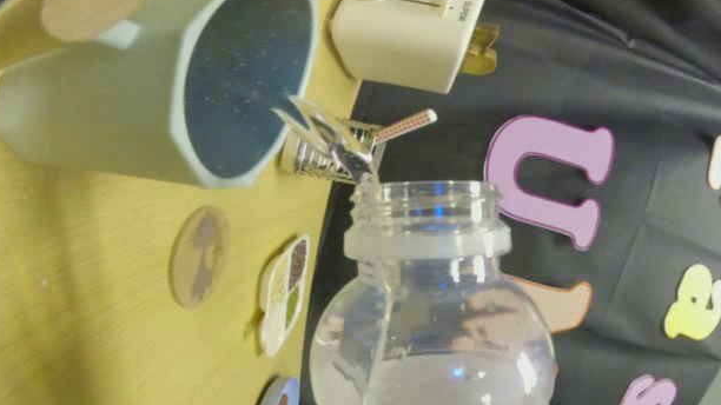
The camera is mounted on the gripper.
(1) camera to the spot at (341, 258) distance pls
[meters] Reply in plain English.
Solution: The spot at (341, 258) is at a depth of 0.802 m.
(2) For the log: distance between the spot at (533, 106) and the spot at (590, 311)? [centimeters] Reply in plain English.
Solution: The segment joining the spot at (533, 106) and the spot at (590, 311) has a length of 57.8 cm.
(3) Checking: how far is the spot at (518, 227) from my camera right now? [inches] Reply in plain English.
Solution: The spot at (518, 227) sits 30.7 in from the camera.
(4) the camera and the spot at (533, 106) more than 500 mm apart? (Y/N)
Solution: Y
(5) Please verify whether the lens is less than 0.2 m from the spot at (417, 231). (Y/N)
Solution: Y
